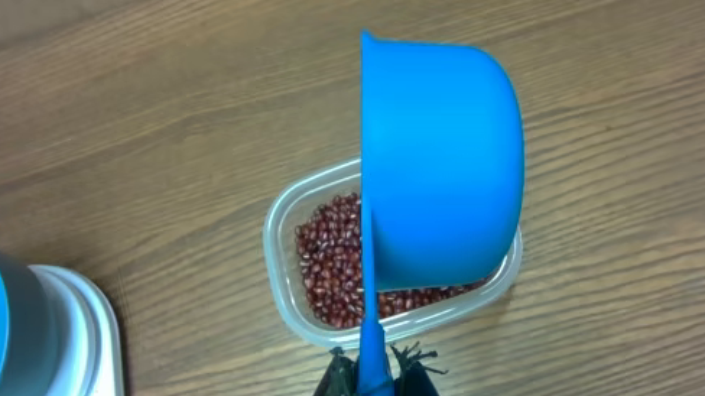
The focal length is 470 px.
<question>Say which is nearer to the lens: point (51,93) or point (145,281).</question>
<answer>Point (145,281)</answer>
